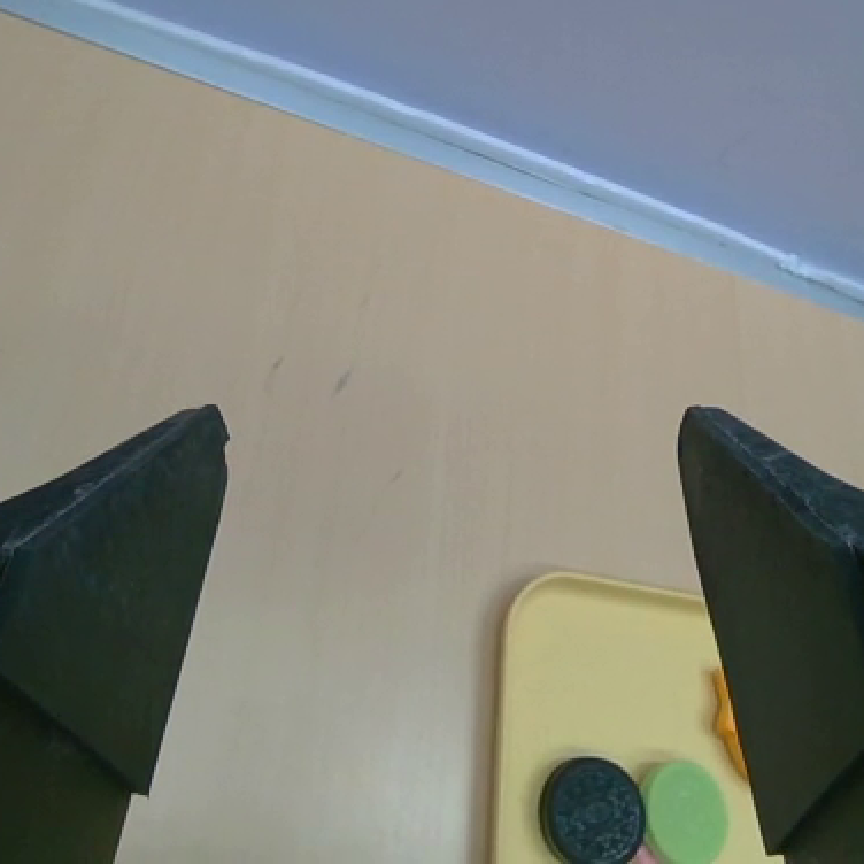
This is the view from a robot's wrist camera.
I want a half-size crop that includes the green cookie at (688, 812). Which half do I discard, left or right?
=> Left
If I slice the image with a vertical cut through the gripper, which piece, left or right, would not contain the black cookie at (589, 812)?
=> Left
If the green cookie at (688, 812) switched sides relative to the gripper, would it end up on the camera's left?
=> Yes
